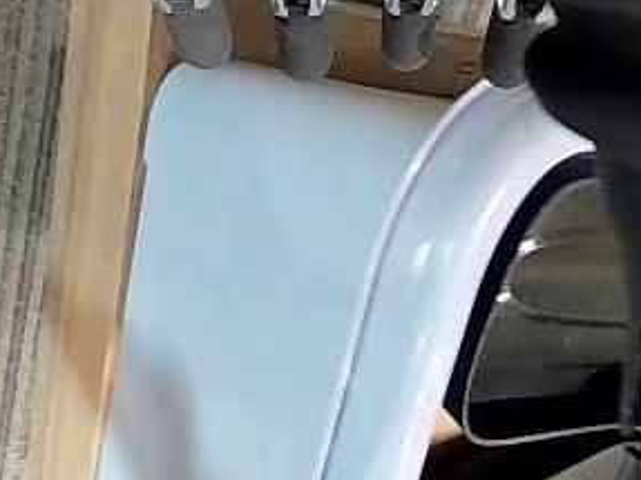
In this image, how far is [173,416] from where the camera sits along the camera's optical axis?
0.351 m

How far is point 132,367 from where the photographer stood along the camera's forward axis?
1.317ft

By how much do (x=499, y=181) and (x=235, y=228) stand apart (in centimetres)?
16.4

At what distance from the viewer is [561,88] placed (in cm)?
6.4

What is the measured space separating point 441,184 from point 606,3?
0.102 meters

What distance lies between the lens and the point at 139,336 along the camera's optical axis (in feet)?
1.302

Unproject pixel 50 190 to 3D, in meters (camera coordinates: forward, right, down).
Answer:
(0.573, -0.219, -0.040)

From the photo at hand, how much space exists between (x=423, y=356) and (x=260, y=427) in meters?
0.137

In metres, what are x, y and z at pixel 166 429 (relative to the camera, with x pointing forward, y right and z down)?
(0.355, -0.077, 0.095)

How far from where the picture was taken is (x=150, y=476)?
36.9 centimetres

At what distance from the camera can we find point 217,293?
0.314 metres

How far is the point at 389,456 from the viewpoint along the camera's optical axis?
0.538ft

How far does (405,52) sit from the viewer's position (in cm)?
17.6

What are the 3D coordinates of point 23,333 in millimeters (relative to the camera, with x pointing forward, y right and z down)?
(609, -253, 80)

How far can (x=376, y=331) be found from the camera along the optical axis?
0.523 feet

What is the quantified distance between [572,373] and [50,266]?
0.427 metres

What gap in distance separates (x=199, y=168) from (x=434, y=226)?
199mm
